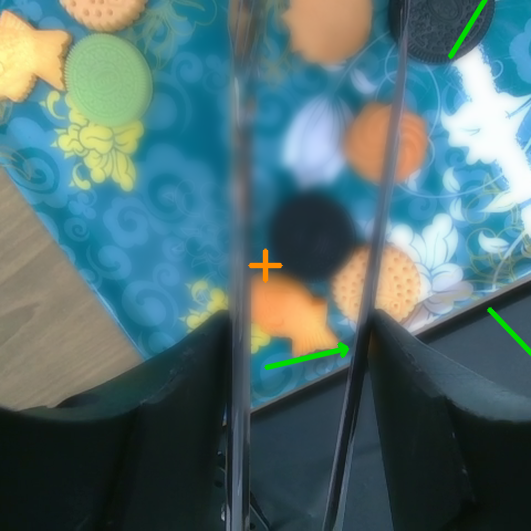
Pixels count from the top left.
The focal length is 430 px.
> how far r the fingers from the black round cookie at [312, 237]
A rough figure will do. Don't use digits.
Three inches
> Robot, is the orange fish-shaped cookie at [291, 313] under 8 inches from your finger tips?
Yes
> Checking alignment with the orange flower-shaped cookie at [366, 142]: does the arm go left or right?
Right
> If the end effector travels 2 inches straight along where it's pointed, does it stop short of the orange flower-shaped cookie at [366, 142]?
Yes
